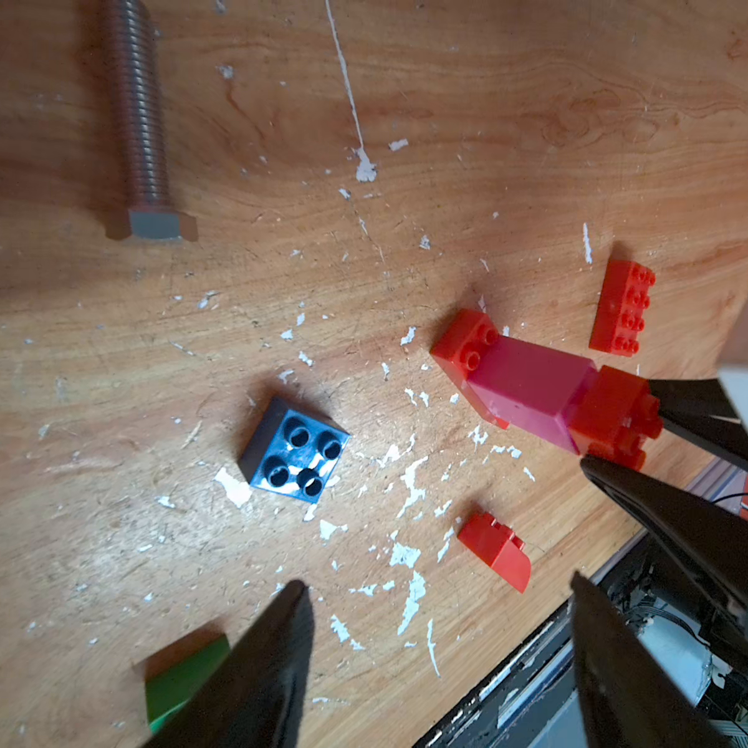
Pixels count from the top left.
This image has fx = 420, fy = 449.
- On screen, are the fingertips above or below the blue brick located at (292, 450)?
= below
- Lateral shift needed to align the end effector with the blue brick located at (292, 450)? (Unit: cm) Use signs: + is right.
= -5.7
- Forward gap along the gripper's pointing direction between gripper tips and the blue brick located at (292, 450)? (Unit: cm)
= 7.5
